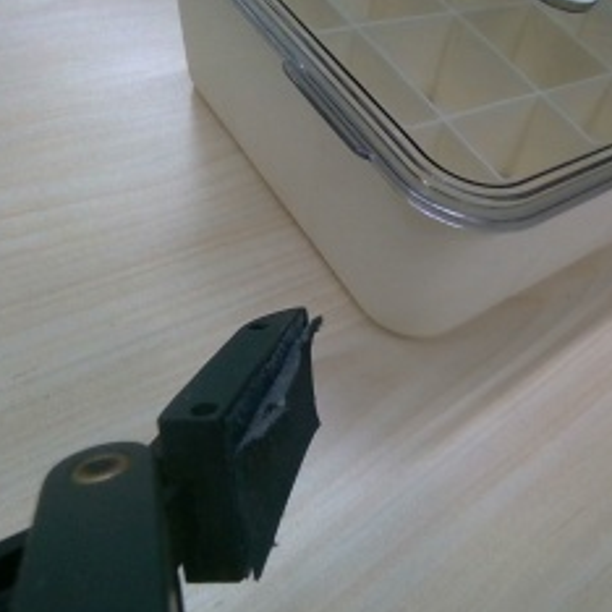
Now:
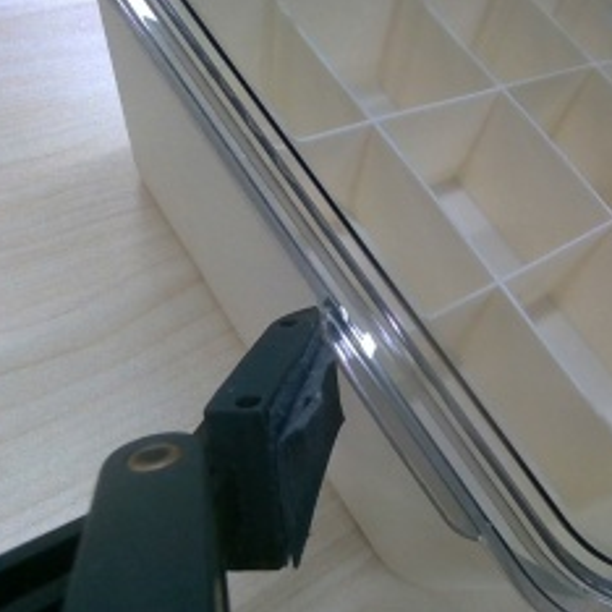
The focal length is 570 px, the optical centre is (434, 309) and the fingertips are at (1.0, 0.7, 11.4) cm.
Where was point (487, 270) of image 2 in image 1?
[434, 110]
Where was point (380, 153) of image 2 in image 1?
[362, 47]
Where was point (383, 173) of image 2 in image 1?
[365, 58]
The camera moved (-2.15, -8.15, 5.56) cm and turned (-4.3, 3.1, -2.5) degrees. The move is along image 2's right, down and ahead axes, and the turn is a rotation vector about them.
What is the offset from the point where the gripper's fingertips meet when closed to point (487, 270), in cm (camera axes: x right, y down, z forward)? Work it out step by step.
Match in image 1: (434, 110)
Lens distortion: small
Without the rotation = (434, 110) rotated by (4.3, -3.1, 2.5) degrees = (413, 60)
Disparity in y = 60 - 270 = -210 px
Pixels from centre = 60 - 309 = -249 px
Depth = (focal length · move down - pixels from centre · move ahead) / disparity = (570 · (-8.15) - (-249) · 5.56) / (-210) = (-4645.5 - (-1384.44)) / (-210) = -3261.06 / (-210) = 15.5 cm
Right of the camera = (x - centre x) · depth / focal length = (487 - 434) · 15.5 / 570 = 1.4 cm
Down from the camera = (y - centre y) · depth / focal length = (270 - 309) · 15.5 / 570 = -1.1 cm
From the fingertips = (right, down, depth) - fingertips = (1.4, -1.1, 15.5) - (1.0, 0.7, 11.4) = (0.4, -1.8, 4.1) cm
Would closing now pinch that exact spot? no
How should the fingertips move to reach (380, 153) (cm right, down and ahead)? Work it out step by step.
Match in image 1: (362, 47)
Lens distortion: small
Without the rotation = (362, 47) rotated by (4.3, -3.1, 2.5) degrees = (340, -13)
Disparity in y = -13 - 153 = -166 px
Pixels from centre = -13 - 309 = -322 px
Depth = (focal length · move down - pixels from centre · move ahead) / disparity = (570 · (-8.15) - (-322) · 5.56) / (-166) = (-4645.5 - (-1790.32)) / (-166) = -2855.18 / (-166) = 17.2 cm
Right of the camera = (x - centre x) · depth / focal length = (380 - 434) · 17.2 / 570 = -1.6 cm
Down from the camera = (y - centre y) · depth / focal length = (153 - 309) · 17.2 / 570 = -4.7 cm
From the fingertips = (right, down, depth) - fingertips = (-1.6, -4.7, 17.2) - (1.0, 0.7, 11.4) = (-2.6, -5.4, 5.8) cm
Would closing now pinch that exact spot? no
